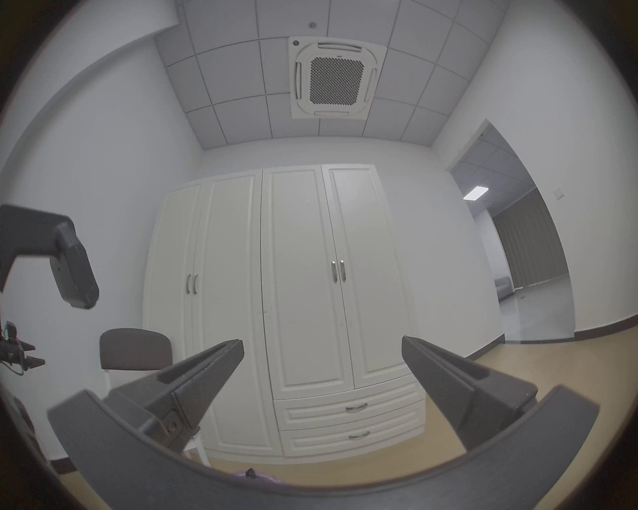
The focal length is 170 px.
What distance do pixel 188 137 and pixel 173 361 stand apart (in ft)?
7.325

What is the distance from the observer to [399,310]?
83.6 centimetres

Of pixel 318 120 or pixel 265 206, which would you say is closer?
pixel 265 206

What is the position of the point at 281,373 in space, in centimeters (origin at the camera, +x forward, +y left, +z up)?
(70.8, 17.4, -55.5)

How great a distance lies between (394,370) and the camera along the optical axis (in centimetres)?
73.8

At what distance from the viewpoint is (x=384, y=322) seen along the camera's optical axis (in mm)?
814

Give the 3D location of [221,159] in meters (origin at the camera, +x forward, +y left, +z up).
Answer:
(1.788, 1.199, 1.187)

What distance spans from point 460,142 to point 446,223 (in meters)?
1.204

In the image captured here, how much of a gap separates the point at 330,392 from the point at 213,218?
114.3 centimetres

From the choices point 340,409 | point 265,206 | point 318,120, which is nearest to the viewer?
point 340,409

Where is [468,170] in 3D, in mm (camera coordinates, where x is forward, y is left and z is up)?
(2328, -2749, 1556)

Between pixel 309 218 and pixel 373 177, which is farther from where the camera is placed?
pixel 373 177

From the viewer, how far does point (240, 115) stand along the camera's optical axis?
4.967 feet

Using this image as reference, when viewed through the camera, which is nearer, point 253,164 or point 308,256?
point 308,256

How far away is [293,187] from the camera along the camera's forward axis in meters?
1.022

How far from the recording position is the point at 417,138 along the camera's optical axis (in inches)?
81.15

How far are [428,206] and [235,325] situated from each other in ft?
7.056

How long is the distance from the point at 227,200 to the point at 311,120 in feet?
5.219

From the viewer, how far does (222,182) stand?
39.71 inches

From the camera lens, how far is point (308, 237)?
3.042 ft

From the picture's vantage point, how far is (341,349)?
763 millimetres

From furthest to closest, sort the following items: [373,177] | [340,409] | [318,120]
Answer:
[318,120] > [373,177] > [340,409]

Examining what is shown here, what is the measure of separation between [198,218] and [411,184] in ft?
7.148
